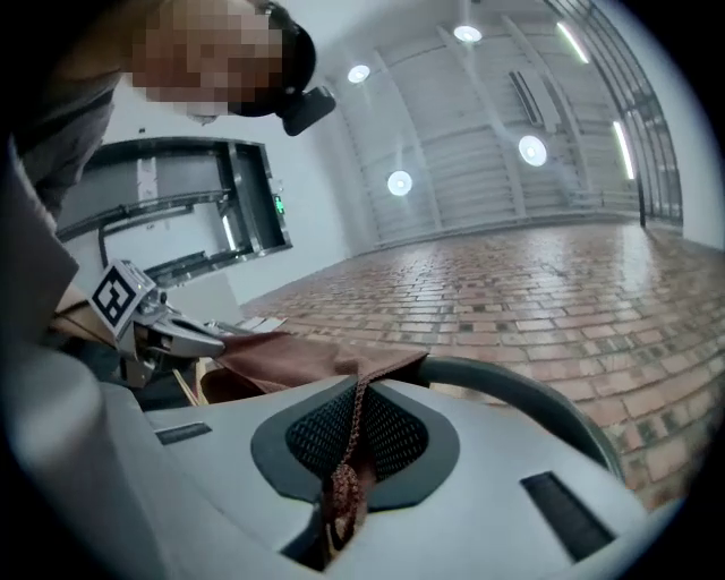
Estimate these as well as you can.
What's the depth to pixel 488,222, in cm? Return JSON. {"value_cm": 308.1}
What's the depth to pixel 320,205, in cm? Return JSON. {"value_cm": 325.0}
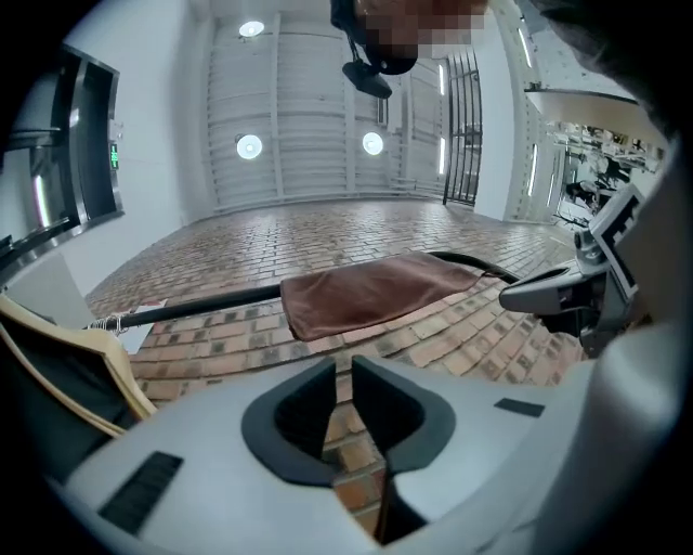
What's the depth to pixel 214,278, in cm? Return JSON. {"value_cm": 66.2}
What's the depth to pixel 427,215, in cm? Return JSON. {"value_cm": 192.9}
